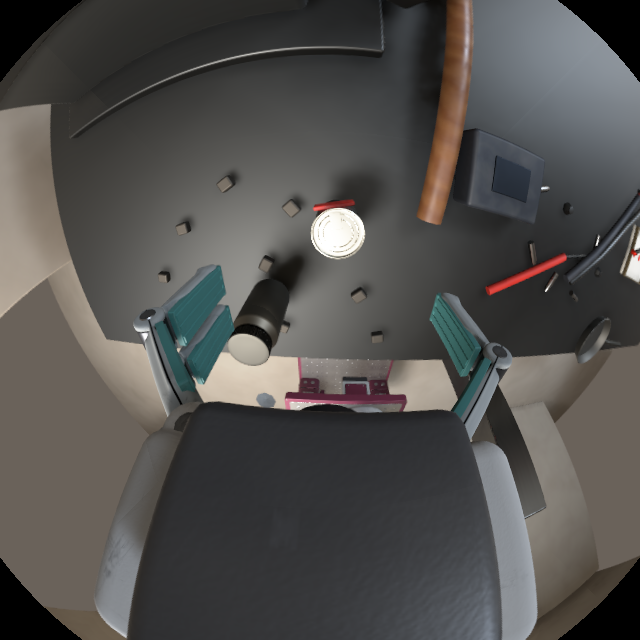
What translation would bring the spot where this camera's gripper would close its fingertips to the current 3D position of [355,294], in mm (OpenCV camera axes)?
(59, -36, 304)

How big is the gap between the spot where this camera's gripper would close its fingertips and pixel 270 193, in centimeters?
30.7

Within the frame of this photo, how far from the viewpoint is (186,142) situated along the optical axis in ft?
0.950

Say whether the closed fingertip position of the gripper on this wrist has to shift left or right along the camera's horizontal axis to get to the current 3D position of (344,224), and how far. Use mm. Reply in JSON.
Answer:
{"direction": "right", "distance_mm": 26}

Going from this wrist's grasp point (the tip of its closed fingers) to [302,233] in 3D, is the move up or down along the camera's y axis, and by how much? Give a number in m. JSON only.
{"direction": "up", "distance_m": 0.137}

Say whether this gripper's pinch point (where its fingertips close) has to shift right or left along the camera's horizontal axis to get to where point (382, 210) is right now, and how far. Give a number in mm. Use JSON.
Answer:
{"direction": "right", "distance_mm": 97}

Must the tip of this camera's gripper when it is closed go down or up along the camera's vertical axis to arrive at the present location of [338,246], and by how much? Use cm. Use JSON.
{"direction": "up", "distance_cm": 9.0}

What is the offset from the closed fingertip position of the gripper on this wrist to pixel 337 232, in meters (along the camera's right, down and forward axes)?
(0.017, -0.106, 0.172)

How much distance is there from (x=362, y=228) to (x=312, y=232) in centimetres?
6.7

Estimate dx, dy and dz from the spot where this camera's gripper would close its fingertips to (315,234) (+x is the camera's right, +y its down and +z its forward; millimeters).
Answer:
(-12, -104, 175)

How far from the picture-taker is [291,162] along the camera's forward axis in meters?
0.320

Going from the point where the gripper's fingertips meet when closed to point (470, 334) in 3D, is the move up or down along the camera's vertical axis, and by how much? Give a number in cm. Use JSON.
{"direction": "down", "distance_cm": 1.7}

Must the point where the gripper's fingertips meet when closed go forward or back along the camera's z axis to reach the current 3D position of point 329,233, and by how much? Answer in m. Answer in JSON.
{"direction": "forward", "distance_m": 0.174}

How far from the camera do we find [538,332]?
48.3 cm

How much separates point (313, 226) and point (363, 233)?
6.7 cm

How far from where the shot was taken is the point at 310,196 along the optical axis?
0.353 m

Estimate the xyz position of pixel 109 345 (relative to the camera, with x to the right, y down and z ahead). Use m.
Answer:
(-2.106, 0.255, 1.744)

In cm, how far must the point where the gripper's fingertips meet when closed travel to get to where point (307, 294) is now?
33.3

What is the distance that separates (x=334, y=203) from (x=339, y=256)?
0.074 m

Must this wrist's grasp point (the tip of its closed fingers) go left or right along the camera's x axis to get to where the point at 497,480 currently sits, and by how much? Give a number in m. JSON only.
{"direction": "right", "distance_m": 0.028}
